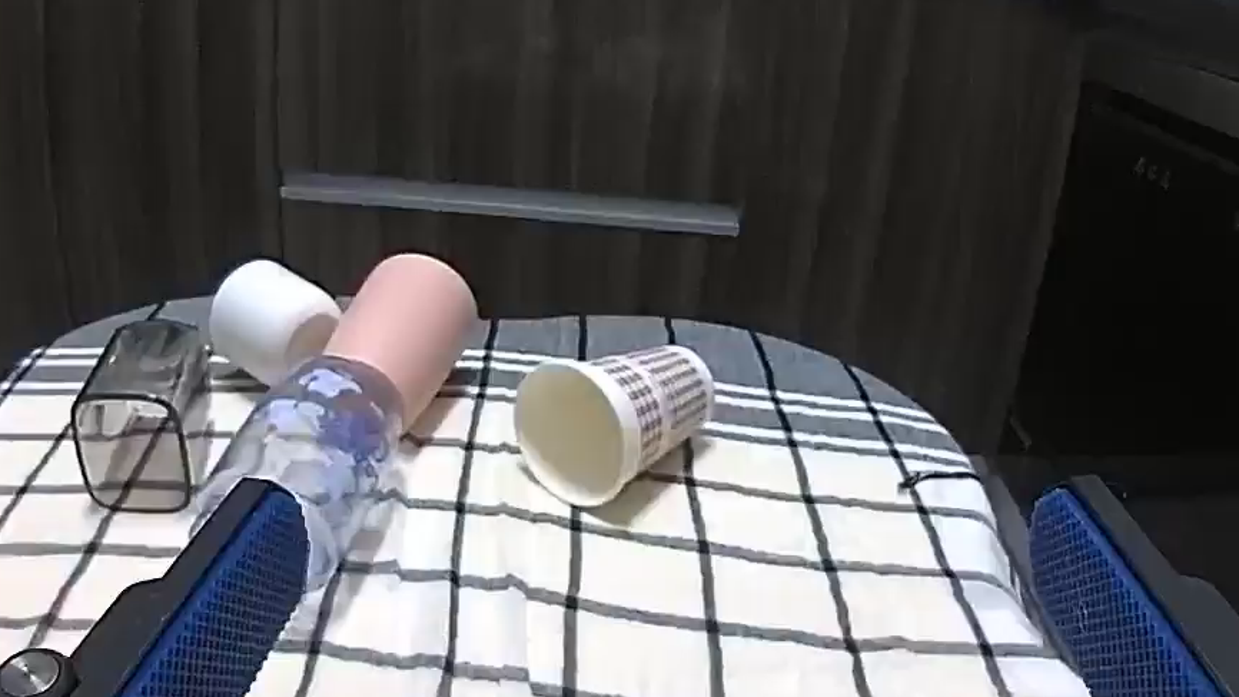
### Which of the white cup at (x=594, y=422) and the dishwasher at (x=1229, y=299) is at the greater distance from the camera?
The dishwasher sits farther back.

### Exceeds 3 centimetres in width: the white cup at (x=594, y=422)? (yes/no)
yes

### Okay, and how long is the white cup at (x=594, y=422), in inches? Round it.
It comes to about 4 inches.

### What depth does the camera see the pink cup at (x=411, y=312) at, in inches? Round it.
About 18 inches.

